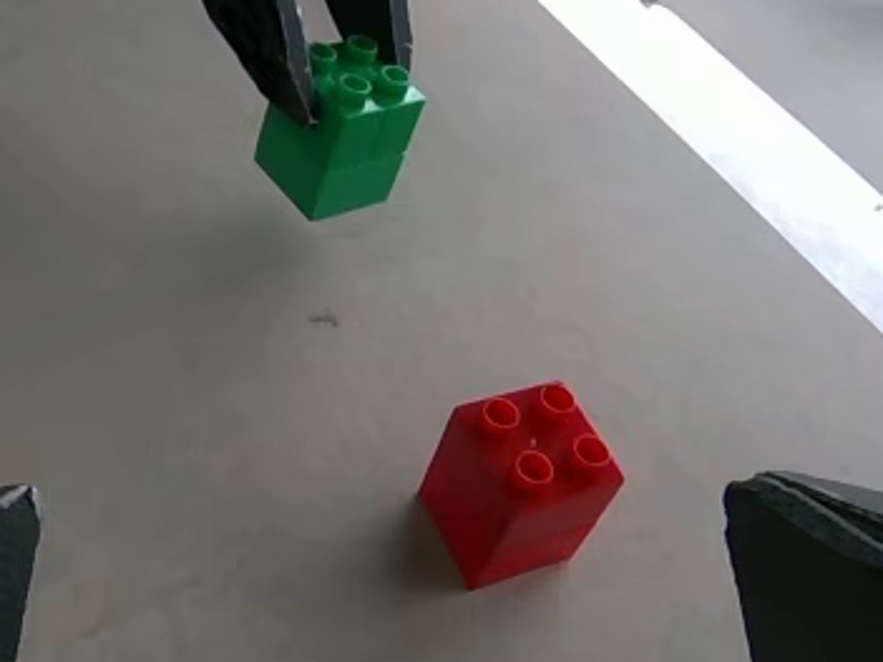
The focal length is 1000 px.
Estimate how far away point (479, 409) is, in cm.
21.5
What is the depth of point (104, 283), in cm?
27.4
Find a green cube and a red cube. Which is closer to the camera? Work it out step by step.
Green cube: at (335, 164), depth: about 27.1 cm
Red cube: at (522, 479), depth: about 20.4 cm
Comparison: 20.4 < 27.1
Closer to the camera: red cube
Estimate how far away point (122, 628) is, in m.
0.213
